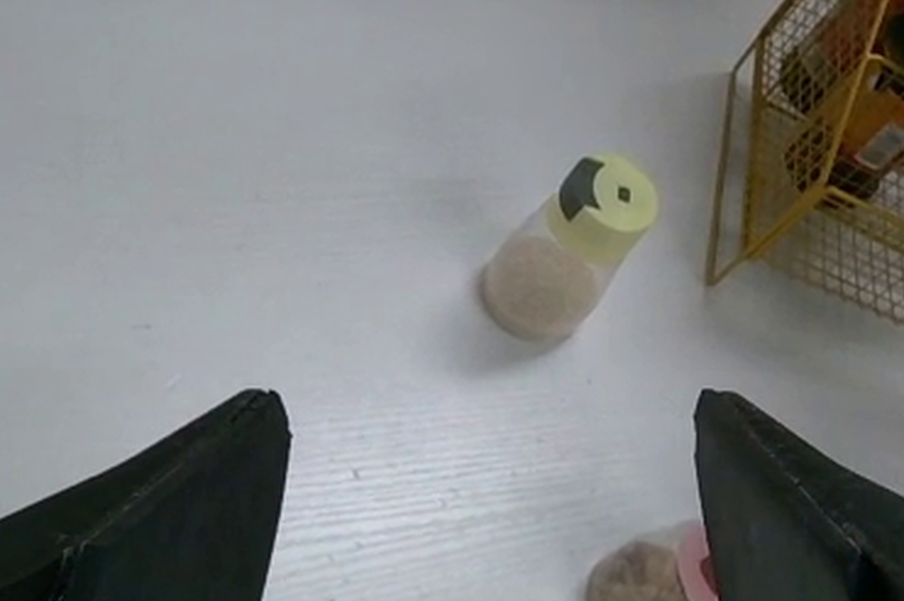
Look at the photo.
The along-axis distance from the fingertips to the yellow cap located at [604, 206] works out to 9.5 in.
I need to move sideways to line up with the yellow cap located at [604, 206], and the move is 1.7 in to the right.
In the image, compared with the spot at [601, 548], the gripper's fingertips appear higher.
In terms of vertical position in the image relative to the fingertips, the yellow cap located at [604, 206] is further up.
